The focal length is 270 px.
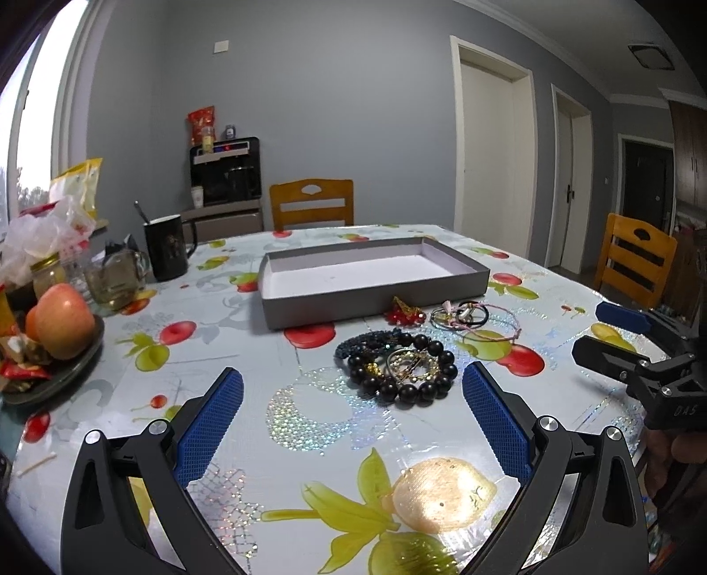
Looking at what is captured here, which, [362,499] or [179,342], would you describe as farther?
[179,342]

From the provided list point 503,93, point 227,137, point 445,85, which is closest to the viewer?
point 227,137

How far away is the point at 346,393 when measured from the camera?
200 mm

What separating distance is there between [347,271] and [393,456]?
0.323 meters

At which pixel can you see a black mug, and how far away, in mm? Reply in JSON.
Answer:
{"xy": [166, 252], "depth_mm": 416}

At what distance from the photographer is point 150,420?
153 millimetres

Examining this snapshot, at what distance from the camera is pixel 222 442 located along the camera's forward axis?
0.149 m

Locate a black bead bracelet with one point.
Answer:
[416, 381]

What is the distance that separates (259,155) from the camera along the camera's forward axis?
1.274m

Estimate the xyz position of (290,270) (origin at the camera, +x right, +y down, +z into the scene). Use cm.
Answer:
(-10.5, -3.8, 44.8)

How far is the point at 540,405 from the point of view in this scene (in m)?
0.165

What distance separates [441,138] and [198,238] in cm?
157.8

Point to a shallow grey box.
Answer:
[374, 279]

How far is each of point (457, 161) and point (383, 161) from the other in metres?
0.561

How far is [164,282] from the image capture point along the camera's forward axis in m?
0.426

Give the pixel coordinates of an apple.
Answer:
[64,321]

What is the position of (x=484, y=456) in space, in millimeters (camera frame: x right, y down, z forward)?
(83, 104, 136)

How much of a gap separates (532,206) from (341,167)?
1.707m

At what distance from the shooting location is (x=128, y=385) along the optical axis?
0.184 m

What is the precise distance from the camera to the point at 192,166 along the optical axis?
45.78 inches

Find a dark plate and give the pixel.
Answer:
(84, 354)

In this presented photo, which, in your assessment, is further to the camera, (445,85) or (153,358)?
(445,85)
